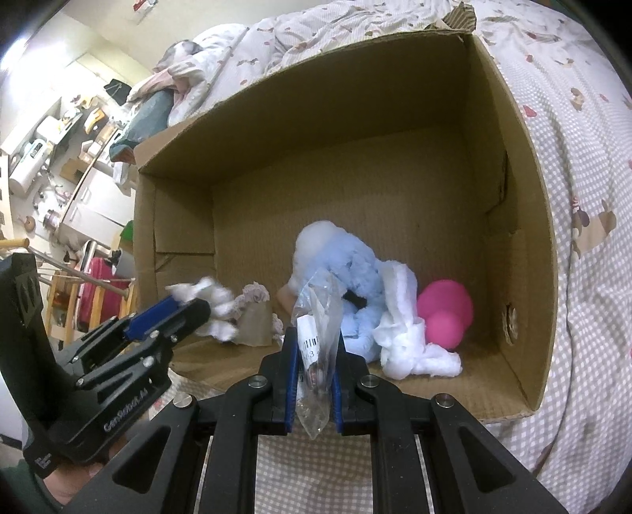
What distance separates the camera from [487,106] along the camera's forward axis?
7.9 centimetres

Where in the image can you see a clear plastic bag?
(318,328)

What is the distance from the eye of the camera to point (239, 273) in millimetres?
249

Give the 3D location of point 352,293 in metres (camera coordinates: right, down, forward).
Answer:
(0.027, 0.013, 0.169)

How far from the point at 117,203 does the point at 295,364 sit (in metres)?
2.851

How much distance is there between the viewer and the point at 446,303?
139 mm

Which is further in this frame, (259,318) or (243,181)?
(243,181)

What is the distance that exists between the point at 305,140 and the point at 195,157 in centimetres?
9.9

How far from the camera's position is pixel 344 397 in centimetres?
7.5

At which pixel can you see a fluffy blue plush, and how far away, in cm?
(348, 273), 15.5 cm

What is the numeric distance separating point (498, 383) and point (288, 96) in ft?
0.674

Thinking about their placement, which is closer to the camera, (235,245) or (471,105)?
(471,105)

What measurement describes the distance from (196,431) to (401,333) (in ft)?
0.362

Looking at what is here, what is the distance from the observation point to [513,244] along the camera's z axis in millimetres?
97

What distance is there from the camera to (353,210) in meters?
0.192

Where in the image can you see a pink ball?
(446, 312)

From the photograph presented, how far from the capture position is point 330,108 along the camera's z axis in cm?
13.9

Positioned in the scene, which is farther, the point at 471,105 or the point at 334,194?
the point at 334,194

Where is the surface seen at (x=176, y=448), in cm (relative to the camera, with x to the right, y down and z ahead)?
(-3.7, 4.7, 4.5)

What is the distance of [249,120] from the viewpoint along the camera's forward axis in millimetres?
144
